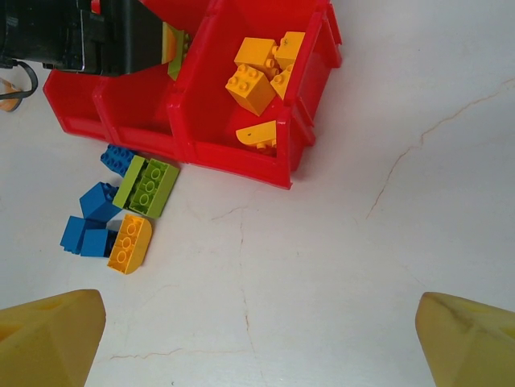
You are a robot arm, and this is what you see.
**How far apart sideways are the gripper tips and the yellow-orange brick at [130, 243], and in what direction? Reply in plain English.**
The TCP must translate sideways to align with the yellow-orange brick at [130, 243], by 14.3 cm to the left.

**To get my fingers lined up with the green brick at [146, 185], which way and how far do I move sideways? Reply in plain English.**
The left/right displacement of the green brick at [146, 185] relative to the tool tip is 13.0 cm to the left.

**How far is the green brick at [146, 185] beyond where the jaws currently end, along the gripper axis? Reply in plain English.**
To be level with the green brick at [146, 185], the gripper must still advance 25.9 cm.

**find the forward offset of the yellow-orange brick at [130, 243] from the fingertips along the gripper's axis
Reply in plain English.**
Projected onto the approach axis, the distance from the fingertips to the yellow-orange brick at [130, 243] comes to 21.8 cm.

